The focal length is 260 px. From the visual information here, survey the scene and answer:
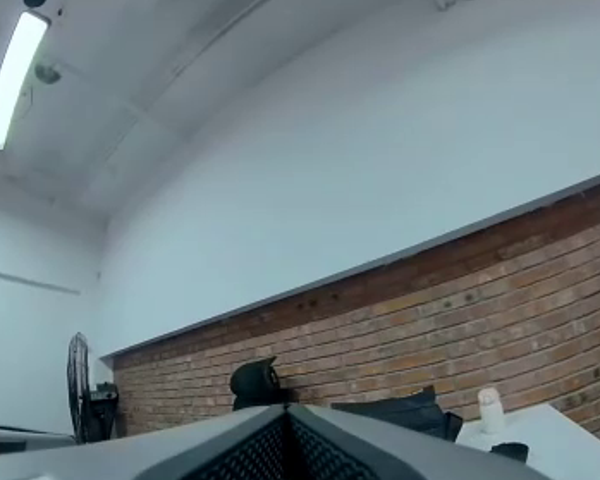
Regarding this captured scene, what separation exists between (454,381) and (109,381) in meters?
2.955

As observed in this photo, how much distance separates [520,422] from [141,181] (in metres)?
3.221

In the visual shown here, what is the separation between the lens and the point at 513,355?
0.700 m

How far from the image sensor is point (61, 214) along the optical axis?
2357mm

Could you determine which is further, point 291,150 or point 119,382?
point 119,382

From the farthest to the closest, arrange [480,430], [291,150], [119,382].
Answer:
1. [119,382]
2. [291,150]
3. [480,430]

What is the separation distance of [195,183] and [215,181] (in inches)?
10.06

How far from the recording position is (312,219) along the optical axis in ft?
3.863

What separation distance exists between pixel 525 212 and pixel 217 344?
1659 millimetres

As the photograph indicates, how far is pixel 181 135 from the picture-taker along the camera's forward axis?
212.9 cm

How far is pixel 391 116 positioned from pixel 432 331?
3.143 ft

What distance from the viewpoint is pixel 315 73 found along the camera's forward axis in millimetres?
1553

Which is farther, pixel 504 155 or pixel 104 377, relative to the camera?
pixel 104 377

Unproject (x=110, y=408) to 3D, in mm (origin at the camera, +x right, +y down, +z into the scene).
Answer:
(-1098, 933, 1088)

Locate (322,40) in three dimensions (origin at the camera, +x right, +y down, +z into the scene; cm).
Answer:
(16.2, -142.6, 166.1)

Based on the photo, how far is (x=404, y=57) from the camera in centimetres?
123.2

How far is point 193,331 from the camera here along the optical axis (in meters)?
1.563

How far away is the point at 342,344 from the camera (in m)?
1.041

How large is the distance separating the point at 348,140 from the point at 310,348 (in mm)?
998

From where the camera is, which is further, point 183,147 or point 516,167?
point 183,147

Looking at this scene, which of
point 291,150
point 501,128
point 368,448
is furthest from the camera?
point 291,150

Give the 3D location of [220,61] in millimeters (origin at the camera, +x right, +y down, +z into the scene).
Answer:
(-555, -1312, 1697)

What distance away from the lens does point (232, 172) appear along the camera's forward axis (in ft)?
5.294
